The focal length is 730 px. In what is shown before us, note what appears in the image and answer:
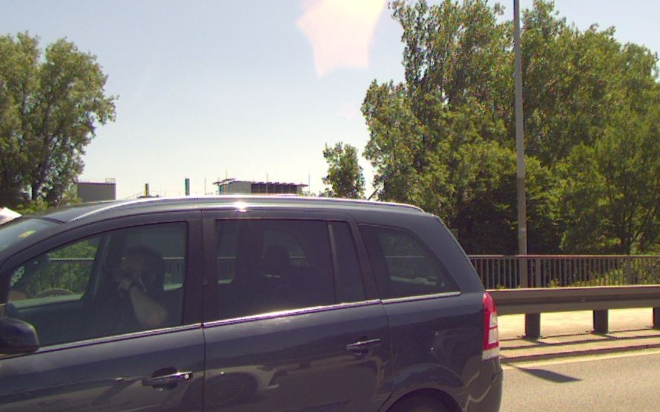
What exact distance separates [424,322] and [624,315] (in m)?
9.10

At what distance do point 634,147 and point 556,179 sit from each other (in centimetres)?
526

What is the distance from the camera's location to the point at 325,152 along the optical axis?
4651 cm

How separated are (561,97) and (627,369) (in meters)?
63.2

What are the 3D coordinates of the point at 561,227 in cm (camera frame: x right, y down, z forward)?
(1379, 127, 4407)

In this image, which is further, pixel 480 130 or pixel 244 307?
pixel 480 130

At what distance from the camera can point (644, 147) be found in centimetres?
4514

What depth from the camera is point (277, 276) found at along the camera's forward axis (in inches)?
137

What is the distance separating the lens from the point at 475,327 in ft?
13.2

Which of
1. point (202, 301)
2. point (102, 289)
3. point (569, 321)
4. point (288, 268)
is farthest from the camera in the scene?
point (569, 321)

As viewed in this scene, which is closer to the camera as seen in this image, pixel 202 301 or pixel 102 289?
pixel 102 289

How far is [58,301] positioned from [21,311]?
0.14 m

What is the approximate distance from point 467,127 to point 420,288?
4181 centimetres

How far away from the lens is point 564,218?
167 feet

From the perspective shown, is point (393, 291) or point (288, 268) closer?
point (288, 268)

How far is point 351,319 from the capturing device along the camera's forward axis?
3628mm

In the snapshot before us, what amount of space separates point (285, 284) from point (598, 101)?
67647 mm

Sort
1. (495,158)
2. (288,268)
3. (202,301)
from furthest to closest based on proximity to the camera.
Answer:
1. (495,158)
2. (202,301)
3. (288,268)

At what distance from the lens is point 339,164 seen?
4440cm

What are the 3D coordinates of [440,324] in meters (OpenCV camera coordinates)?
(0.59, 0.62, 3.93)

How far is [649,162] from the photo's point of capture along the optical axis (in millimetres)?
48068

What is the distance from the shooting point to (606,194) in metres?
46.5

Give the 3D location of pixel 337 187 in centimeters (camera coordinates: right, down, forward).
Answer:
(44, -110, 4611)
